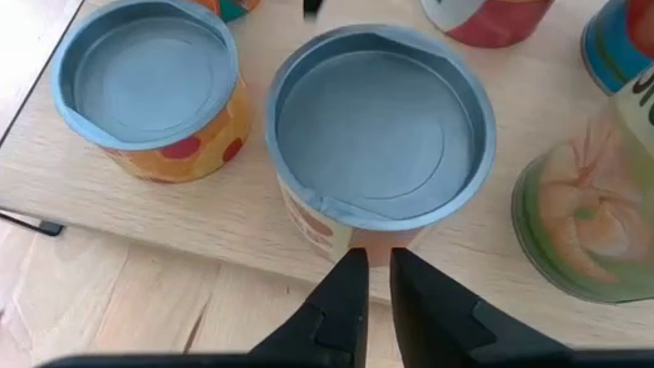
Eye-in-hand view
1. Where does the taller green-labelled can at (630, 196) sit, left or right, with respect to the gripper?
Right.
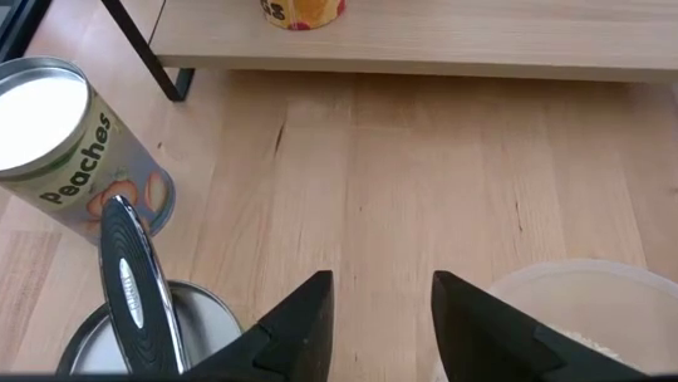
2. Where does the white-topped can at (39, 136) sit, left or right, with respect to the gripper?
Left.
